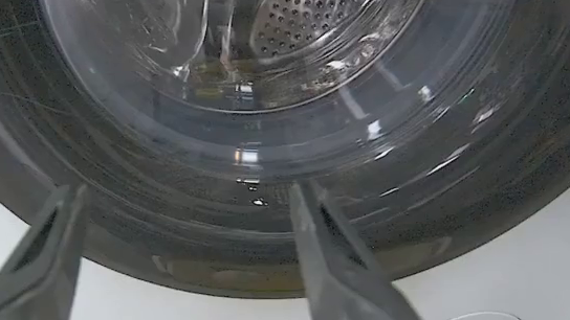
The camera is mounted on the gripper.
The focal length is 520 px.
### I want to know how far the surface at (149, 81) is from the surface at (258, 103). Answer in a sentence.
distance from the surface at (149, 81) to the surface at (258, 103) is roughly 90 mm

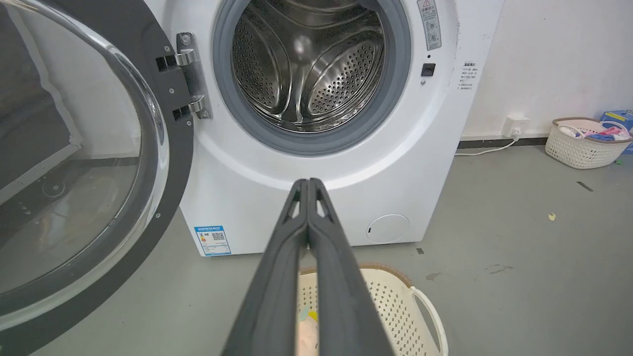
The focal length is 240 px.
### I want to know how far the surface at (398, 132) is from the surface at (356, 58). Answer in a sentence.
distance from the surface at (398, 132) to the surface at (356, 58) is roughly 369 mm

